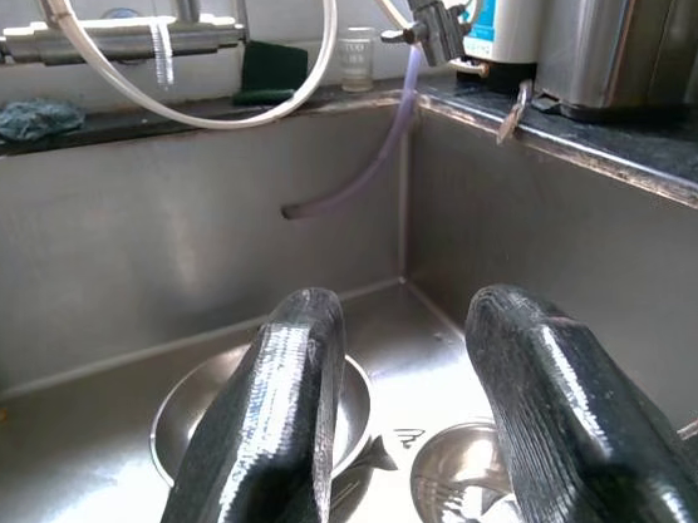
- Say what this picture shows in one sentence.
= Two black gripper fingers reach into a stainless steel sink holding metal bowls and utensils, with hoses and other items around the dark counter edge.
- I want the depth gap: how far behind point (515,414) is point (579,10)? [centimetres] Number only.
= 30.8
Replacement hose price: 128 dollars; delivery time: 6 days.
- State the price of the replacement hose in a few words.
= 128 dollars
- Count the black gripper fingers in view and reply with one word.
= Two
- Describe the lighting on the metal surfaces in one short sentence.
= Bright light reflects off the metal, leaving shiny glare in places.
- how far is it the bowl at (201,393) to point (515,414)
[centimetres] Number only.
= 42.7
